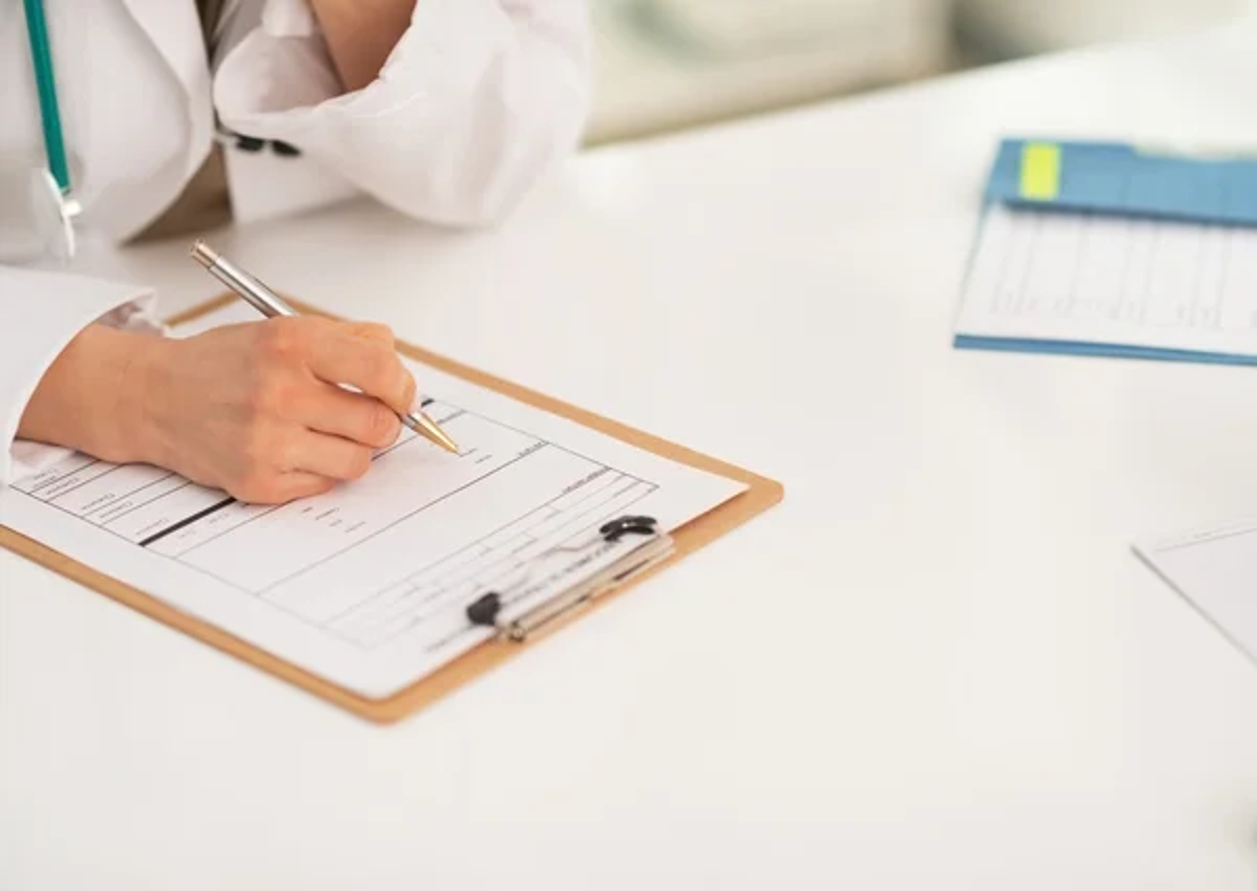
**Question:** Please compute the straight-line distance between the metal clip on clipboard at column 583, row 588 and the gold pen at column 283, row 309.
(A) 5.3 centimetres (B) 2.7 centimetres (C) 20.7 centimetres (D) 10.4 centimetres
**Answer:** C

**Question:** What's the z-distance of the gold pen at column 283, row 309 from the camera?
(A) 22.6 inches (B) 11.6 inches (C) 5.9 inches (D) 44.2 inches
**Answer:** D

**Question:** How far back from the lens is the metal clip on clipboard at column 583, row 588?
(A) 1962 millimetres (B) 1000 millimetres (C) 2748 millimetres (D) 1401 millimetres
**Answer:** B

